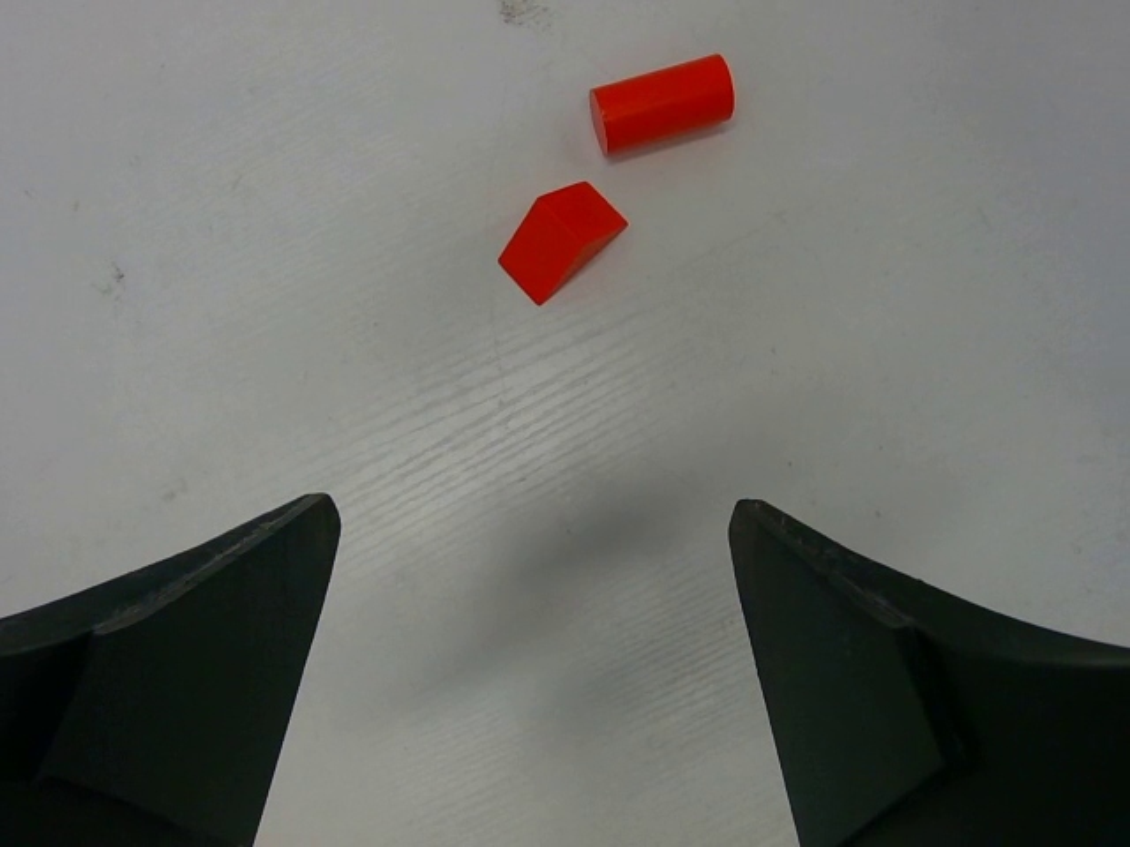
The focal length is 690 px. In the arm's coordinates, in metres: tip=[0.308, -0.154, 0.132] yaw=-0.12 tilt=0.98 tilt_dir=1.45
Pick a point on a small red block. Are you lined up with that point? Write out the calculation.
Small red block: at (571, 224)
Spot straight below the gripper: (543, 509)
Gap right in the image ~ 0.009 m
Gap up in the image ~ 0.101 m
Image right, in the arm's axes = (cos(yaw), sin(yaw)) = (cos(-0.12), sin(-0.12)) = (0.993, -0.120)
Image up, in the arm's axes = (-sin(yaw), cos(yaw)) = (0.120, 0.993)
Move = gap right * image right + gap up * image up = 0.009 * (0.993, -0.120) + 0.101 * (0.120, 0.993) = (0.021, 0.099) m
New position = tip + move = (0.308, -0.154) + (0.021, 0.099) = (0.329, -0.055) m
Length of the move = sqrt(0.021**2 + 0.099**2) = 0.101 m
Lined up (within 0.02 m)? 0.101 >= 0.02, so no
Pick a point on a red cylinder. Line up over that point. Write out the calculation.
Red cylinder: at (654, 106)
Spot straight below the gripper: (543, 509)
Gap right in the image ~ 0.040 m
Gap up in the image ~ 0.146 m
Image right, in the arm's axes = (cos(yaw), sin(yaw)) = (cos(-0.12), sin(-0.12)) = (0.993, -0.120)
Image up, in the arm's axes = (-sin(yaw), cos(yaw)) = (0.120, 0.993)
Move = gap right * image right + gap up * image up = 0.040 * (0.993, -0.120) + 0.146 * (0.120, 0.993) = (0.057, 0.140) m
New position = tip + move = (0.308, -0.154) + (0.057, 0.140) = (0.365, -0.014) m
Length of the move = sqrt(0.057**2 + 0.140**2) = 0.151 m
Lined up already (within 0.02 m)? 0.151 >= 0.02, so no
